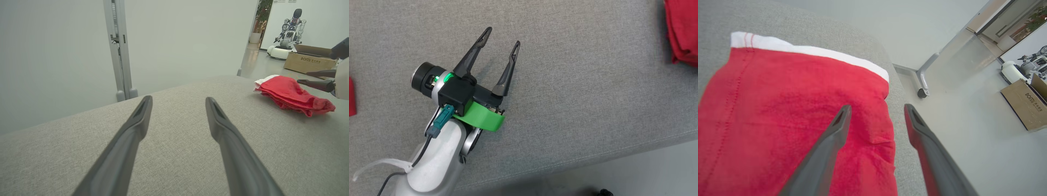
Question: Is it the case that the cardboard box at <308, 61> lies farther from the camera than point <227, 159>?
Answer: Yep

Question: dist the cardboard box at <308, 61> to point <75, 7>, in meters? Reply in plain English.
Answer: About 2.873 m, straight-line.

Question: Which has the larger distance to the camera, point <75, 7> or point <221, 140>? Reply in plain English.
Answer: Point <75, 7> is further.

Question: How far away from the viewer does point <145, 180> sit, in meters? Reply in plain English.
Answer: 0.166 m or so.

